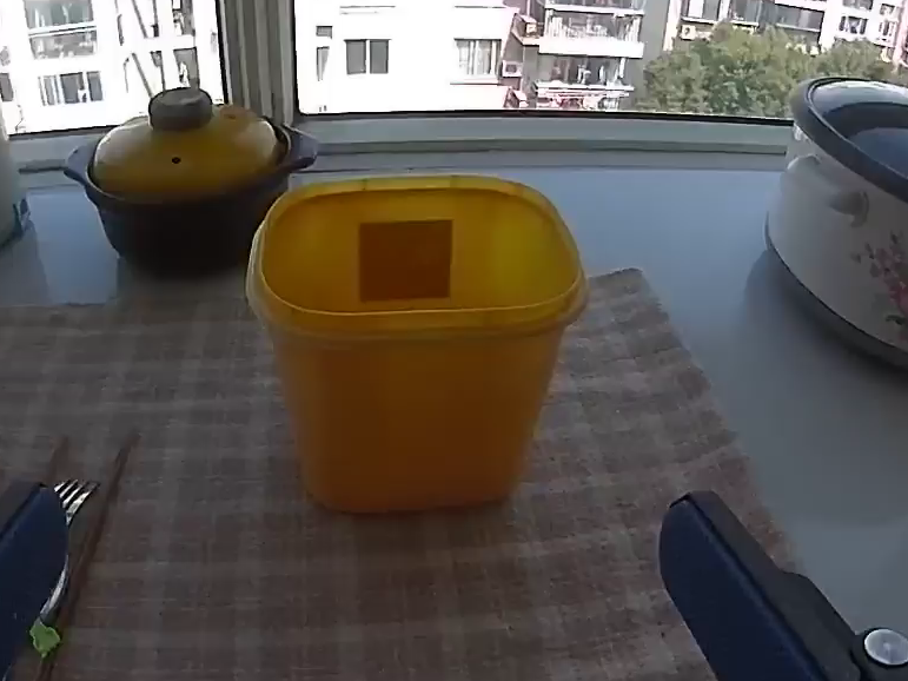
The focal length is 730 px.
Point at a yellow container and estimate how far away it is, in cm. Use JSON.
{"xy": [417, 342], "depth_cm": 28.1}
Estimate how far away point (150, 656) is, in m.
0.299
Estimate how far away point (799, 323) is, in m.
0.493
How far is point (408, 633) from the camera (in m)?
0.312
